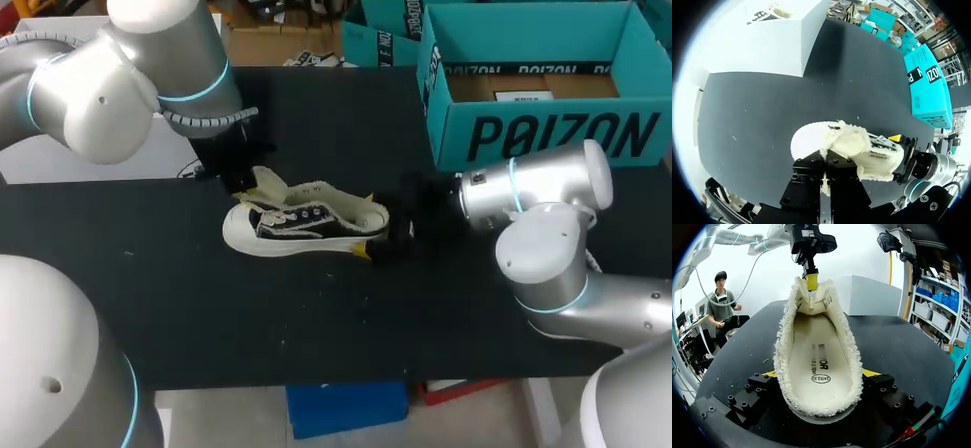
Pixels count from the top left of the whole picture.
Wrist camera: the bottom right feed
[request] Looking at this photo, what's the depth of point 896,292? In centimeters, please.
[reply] 31.1 centimeters
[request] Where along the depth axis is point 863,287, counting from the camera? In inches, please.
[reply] 11.1 inches
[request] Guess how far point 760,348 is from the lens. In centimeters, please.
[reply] 15.9 centimeters
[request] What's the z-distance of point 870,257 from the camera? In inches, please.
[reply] 44.5 inches
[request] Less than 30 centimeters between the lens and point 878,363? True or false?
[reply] true
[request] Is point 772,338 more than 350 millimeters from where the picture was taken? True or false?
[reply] false
